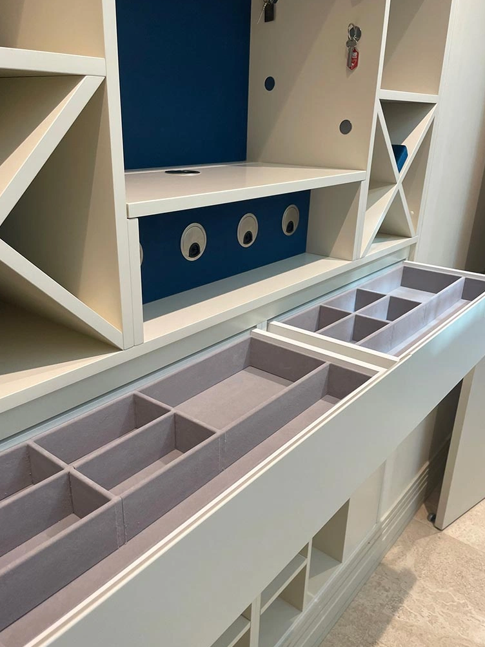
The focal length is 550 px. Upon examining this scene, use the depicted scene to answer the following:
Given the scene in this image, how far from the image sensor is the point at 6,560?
29.4 inches

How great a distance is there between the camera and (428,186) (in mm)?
1826

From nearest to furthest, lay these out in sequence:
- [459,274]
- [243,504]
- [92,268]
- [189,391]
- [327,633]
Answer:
[243,504] < [92,268] < [189,391] < [459,274] < [327,633]

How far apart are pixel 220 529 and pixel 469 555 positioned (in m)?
2.09

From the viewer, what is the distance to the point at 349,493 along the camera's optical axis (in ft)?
3.39

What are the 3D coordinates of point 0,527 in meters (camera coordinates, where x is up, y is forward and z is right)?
(-0.28, 0.74, -0.33)

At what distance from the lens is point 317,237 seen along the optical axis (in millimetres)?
1561

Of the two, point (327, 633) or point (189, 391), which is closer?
point (189, 391)

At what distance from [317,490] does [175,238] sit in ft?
2.04

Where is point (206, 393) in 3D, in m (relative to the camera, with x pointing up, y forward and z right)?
(-0.15, 1.13, -0.08)

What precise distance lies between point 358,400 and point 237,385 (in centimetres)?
30

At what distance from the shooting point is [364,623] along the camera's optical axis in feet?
6.75

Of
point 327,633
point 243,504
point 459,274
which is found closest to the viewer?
point 243,504

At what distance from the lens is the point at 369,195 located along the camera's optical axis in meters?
1.66

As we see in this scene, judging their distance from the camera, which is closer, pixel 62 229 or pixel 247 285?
pixel 62 229

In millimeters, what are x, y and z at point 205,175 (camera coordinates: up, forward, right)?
(319, 1185, -80)

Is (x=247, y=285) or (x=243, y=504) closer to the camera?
(x=243, y=504)

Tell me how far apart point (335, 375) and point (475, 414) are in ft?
4.81

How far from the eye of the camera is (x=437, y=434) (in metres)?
2.73

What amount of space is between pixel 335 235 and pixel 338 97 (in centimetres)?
35

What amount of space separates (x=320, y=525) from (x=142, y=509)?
1.18 feet

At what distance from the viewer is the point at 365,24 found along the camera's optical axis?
1.30 meters

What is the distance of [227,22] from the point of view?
1347mm
